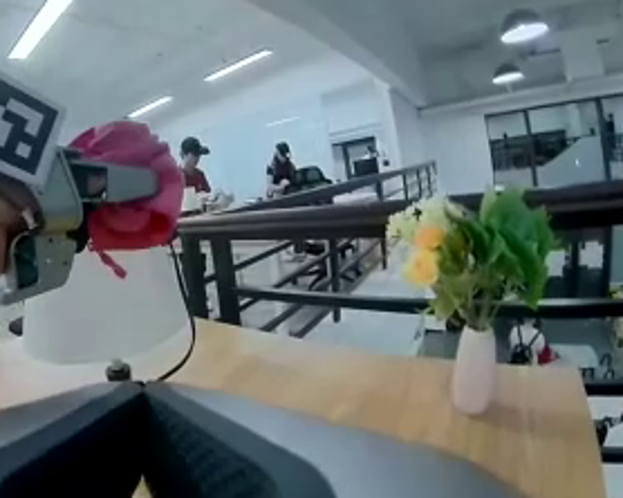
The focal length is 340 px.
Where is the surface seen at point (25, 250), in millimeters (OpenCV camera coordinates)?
(-171, 5, 157)

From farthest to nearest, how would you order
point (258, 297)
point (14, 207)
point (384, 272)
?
point (384, 272) > point (258, 297) > point (14, 207)

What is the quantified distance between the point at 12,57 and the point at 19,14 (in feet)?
2.486

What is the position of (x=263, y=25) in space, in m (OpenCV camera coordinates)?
(-0.463, -3.278, 4.500)

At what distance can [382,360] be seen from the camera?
2.221ft

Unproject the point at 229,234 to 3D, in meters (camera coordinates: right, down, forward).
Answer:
(-0.239, -0.042, 1.012)

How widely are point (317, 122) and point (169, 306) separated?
16.951 feet

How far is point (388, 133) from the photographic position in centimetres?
492.8

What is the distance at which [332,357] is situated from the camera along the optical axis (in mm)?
697

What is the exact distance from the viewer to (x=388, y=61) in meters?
3.733

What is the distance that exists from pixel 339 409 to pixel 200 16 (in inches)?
192.22

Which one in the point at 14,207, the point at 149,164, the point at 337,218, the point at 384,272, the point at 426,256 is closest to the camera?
the point at 14,207

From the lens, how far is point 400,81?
448.6 cm

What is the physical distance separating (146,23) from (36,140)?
4.769 metres

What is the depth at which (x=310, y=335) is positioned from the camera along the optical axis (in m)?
2.138

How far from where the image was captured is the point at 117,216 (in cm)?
24.0

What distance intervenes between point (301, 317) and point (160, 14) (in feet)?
13.025

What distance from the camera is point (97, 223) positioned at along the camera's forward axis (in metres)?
0.232

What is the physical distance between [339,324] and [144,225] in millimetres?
2158

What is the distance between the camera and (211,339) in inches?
30.78

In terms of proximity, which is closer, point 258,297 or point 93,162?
point 93,162

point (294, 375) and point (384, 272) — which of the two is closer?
point (294, 375)

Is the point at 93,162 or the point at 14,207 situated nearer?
the point at 14,207
